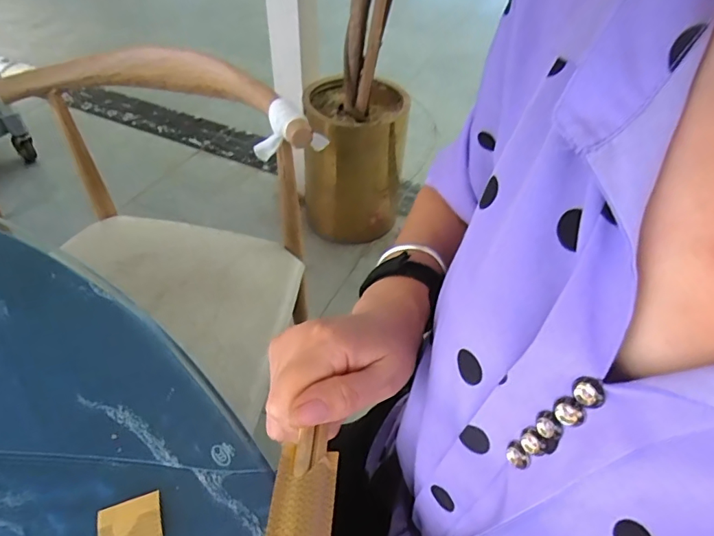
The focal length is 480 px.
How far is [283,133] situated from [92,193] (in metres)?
0.46

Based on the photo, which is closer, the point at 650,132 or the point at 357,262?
the point at 650,132

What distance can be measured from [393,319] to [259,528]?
5.31 inches

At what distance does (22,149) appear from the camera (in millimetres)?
1665

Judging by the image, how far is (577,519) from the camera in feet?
0.66

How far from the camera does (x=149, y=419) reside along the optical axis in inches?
11.75

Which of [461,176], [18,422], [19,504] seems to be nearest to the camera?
[19,504]

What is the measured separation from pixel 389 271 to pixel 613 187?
19.8 cm

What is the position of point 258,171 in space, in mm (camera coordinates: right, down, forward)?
(-346, -338, 1697)

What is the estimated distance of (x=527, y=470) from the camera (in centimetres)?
21.3

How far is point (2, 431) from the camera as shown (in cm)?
28.9

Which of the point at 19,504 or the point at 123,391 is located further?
the point at 123,391

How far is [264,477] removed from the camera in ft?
0.91

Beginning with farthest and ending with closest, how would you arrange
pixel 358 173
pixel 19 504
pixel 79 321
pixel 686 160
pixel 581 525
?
pixel 358 173, pixel 79 321, pixel 19 504, pixel 581 525, pixel 686 160

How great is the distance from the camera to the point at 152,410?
30.2 cm

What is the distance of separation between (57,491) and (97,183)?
73.7 cm

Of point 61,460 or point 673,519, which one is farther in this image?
point 61,460

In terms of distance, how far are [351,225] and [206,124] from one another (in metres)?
0.86

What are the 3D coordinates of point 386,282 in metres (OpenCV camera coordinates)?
(0.021, 0.011, 0.348)

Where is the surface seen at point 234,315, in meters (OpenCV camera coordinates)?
(-0.190, 0.074, 0.749)

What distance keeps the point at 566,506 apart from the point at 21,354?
342mm

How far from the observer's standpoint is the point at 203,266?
0.81m

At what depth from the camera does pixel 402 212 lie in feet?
5.21
